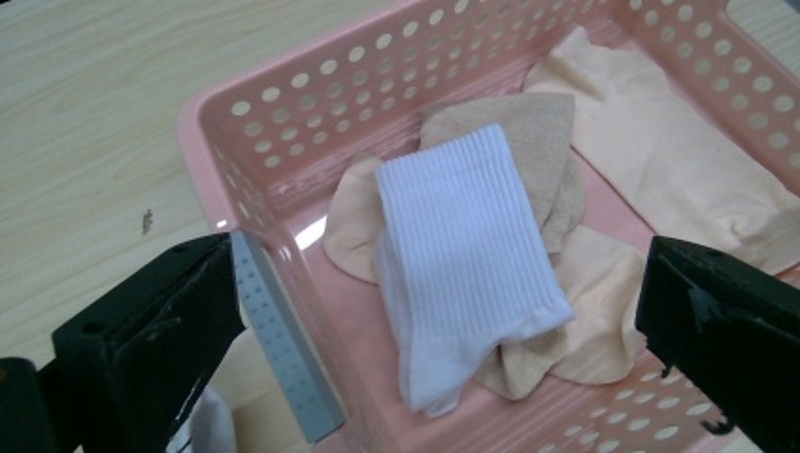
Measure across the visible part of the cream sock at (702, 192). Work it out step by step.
Physical size: about 17.6 cm
Edge pixels: (553, 50), (784, 269)
Apparent size = sqrt((784 - 553)^2 + (269 - 50)^2) = 318 px
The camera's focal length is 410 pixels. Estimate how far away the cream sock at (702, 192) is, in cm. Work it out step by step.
Depth = focal length * physical size / apparent size = 410 * 17.6 / 318 = 22.7 cm
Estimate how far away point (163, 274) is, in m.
0.071
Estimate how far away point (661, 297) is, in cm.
8.2
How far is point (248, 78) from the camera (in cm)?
17.7
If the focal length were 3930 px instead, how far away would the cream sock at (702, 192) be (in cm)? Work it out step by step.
Depth = focal length * physical size / apparent size = 3930 * 17.6 / 318 = 217.5 cm
